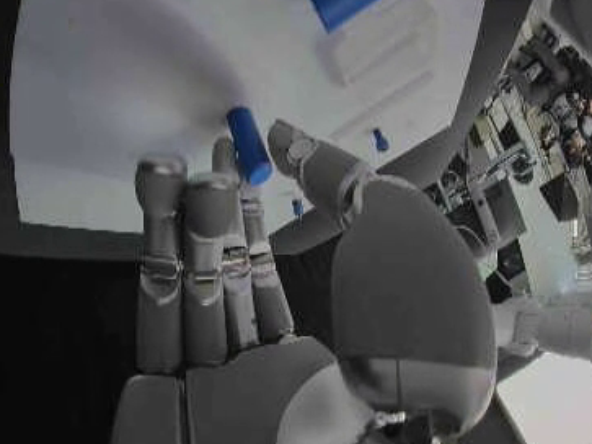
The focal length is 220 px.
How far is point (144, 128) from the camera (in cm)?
10.9
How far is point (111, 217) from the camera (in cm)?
17.6
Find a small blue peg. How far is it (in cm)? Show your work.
Position in the image: (250, 146)
Opposite edges: (233, 110), (261, 185)
Size in pixels = √((261 − 233)² + (185 − 110)²) = 80 px
Physical size ≈ 4.2 cm
Depth = focal length × physical size ÷ size in pixels = 220 × 4.2 ÷ 80 = 11.6 cm
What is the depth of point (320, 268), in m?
1.807
